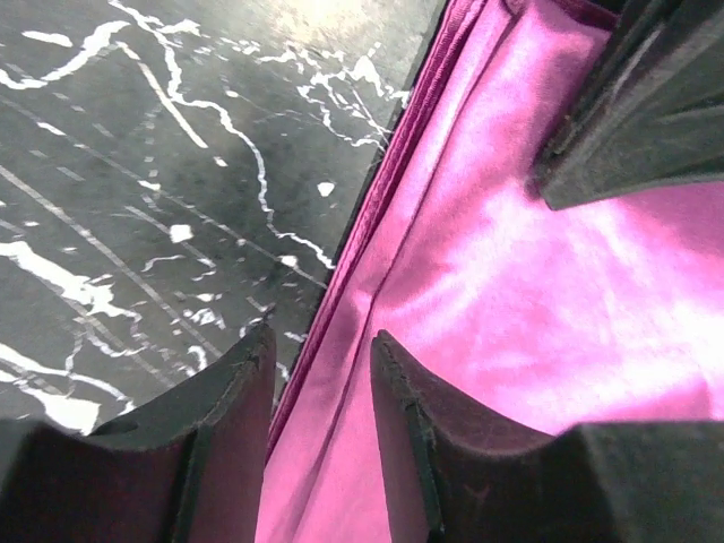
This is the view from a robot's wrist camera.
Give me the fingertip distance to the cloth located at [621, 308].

11.3 centimeters.

